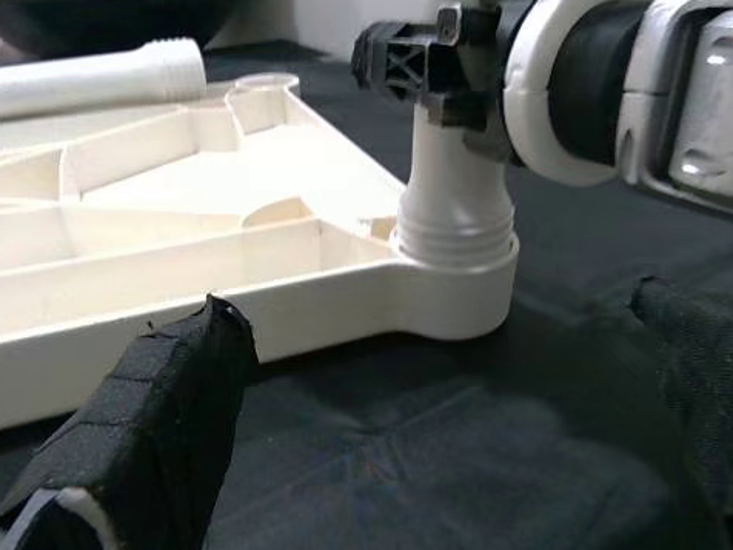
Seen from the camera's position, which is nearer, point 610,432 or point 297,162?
point 610,432

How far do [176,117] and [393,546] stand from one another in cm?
37.4

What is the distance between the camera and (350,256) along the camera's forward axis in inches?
10.57

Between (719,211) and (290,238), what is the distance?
0.173m

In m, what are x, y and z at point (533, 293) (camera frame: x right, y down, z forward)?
(0.078, 0.009, 0.287)

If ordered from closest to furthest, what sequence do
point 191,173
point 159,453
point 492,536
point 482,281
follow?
point 159,453 → point 492,536 → point 482,281 → point 191,173

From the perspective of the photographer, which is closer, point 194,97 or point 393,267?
point 393,267

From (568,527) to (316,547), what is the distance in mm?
71

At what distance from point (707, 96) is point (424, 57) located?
10.8 centimetres

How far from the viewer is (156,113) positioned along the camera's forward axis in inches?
18.94

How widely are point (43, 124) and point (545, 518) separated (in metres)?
0.416

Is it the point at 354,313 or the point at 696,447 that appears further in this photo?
the point at 354,313

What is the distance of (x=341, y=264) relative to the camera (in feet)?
0.893

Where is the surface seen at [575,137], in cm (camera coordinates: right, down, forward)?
(6.0, -3.9, 17.5)

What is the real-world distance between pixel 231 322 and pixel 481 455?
0.427 feet

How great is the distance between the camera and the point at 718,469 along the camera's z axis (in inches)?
3.05

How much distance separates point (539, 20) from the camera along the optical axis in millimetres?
171

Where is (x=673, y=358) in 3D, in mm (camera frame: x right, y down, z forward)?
(46, 13, 91)

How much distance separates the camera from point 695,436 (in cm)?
8.3

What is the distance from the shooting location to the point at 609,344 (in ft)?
0.822

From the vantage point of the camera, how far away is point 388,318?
0.863ft

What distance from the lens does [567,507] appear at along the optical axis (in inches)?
7.13

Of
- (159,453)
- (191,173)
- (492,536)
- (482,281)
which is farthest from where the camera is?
(191,173)
